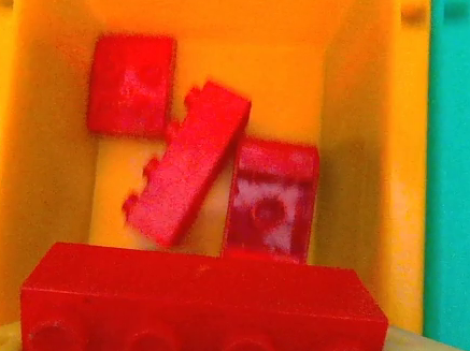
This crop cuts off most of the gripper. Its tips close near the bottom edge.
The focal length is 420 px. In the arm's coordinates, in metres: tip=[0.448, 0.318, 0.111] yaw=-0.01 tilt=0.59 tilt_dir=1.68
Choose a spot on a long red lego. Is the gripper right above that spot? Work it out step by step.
Long red lego: at (202, 320)
Where the gripper would land: (194, 341)
Error right in the picture: about 0.003 m
Error up in the picture: about 0.009 m
Picture right, in the arm's axes = (cos(yaw), sin(yaw)) = (cos(-0.01), sin(-0.01)) = (1.000, -0.010)
Picture up, in the arm's axes = (-sin(yaw), cos(yaw)) = (0.010, 1.000)
Move = error right * picture right + error up * picture up = 0.003 * (1.000, -0.010) + 0.009 * (0.010, 1.000) = (0.003, 0.009) m
Target = tip + move = (0.448, 0.318) + (0.003, 0.009) = (0.451, 0.327) m
Length of the move = sqrt(0.003^2 + 0.009^2) = 0.009 m
Lined up (within 0.02 m)? 0.009 < 0.02, so yes
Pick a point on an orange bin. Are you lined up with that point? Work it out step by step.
Orange bin: at (40, 148)
Where the gripper would land: (194, 341)
Error right in the picture: about -0.052 m
Error up in the picture: about 0.050 m
Picture right, in the arm's axes = (cos(yaw), sin(yaw)) = (cos(-0.01), sin(-0.01)) = (1.000, -0.010)
Picture up, in the arm's axes = (-sin(yaw), cos(yaw)) = (0.010, 1.000)
Move = error right * picture right + error up * picture up = -0.052 * (1.000, -0.010) + 0.050 * (0.010, 1.000) = (-0.051, 0.051) m
Target = tip + move = (0.448, 0.318) + (-0.051, 0.051) = (0.397, 0.369) m
Length of the move = sqrt((-0.051)^2 + 0.051^2) = 0.072 m
Lined up (within 0.02 m)? 0.072 >= 0.02, so no
